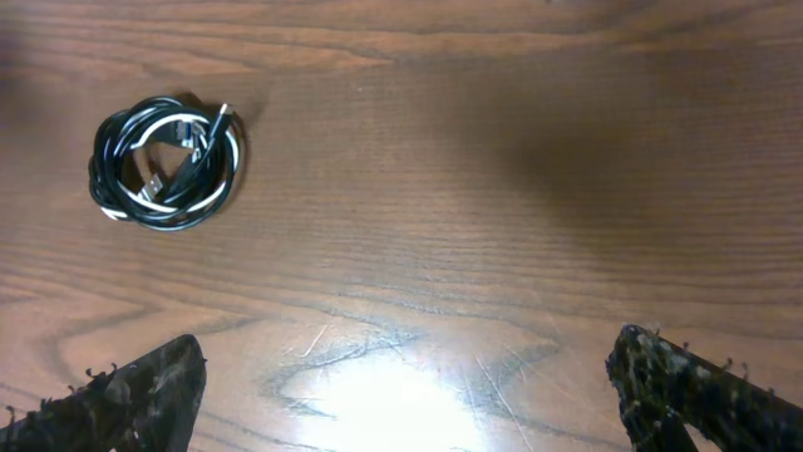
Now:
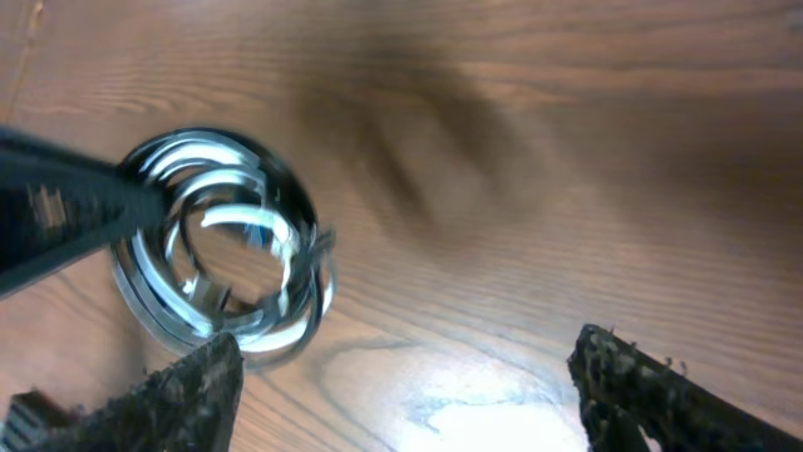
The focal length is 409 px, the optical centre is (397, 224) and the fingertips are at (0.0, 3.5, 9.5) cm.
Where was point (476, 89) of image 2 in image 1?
[298, 55]
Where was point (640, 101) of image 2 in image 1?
[441, 62]
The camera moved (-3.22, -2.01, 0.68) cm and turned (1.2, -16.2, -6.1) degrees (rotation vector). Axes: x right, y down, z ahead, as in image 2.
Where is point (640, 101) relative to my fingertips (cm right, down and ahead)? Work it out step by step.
Same point in image 1: (441, 62)
Lens distortion: small
With the camera's turn undone = (441, 62) rotated by (-1.2, 16.2, 6.1) degrees = (582, 72)
Shift in x = 582 - 640 = -58 px
Pixels from centre = 582 - 397 = 185 px
Depth = (focal length · move right - pixels from centre · move ahead) / shift = (409 · (-3.22) - 185 · 0.68) / (-58) = (-1316.98 - 125.8) / (-58) = -1442.78 / (-58) = 24.9 cm
Right of the camera ≈ 14.9 cm
Down from the camera ≈ -7.6 cm
Offset = (right, down, depth) - fingertips = (14.9, -7.6, 24.9) - (0.0, 3.5, 9.5) = (14.9, -11.1, 15.4) cm
Is that point where the fingertips would close? no
